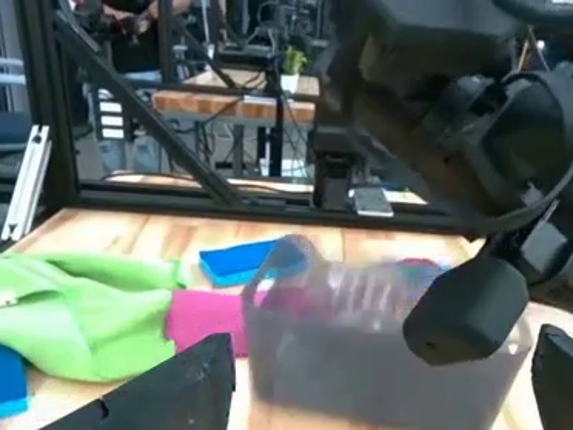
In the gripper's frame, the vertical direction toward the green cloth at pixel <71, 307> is down.
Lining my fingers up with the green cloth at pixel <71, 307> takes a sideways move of 0.24 m to the left.
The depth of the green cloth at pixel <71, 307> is 0.43 m.
